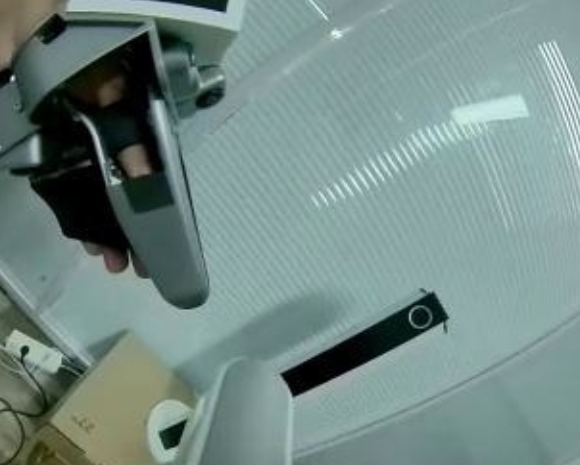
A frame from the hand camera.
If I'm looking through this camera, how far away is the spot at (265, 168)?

82.9 centimetres

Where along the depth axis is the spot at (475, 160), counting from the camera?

82.1 centimetres

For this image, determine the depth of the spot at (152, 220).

12.1 centimetres

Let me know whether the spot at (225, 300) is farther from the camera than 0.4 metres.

Yes

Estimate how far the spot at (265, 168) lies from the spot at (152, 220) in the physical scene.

72.8 centimetres

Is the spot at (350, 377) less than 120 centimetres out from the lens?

Yes

